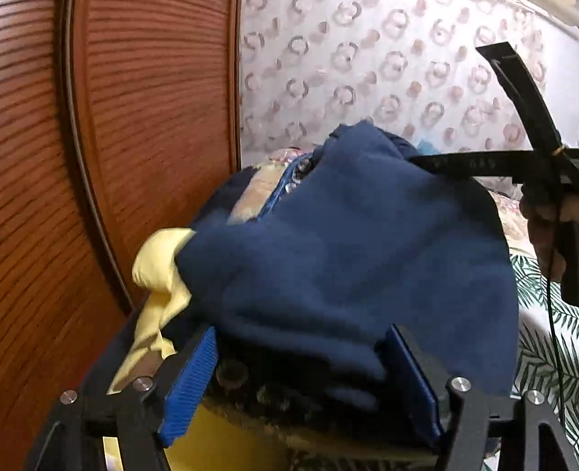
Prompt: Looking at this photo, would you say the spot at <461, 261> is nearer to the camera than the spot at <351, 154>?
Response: Yes

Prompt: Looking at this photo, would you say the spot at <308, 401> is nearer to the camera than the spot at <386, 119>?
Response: Yes

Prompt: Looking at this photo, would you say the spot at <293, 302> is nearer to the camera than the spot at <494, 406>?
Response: No

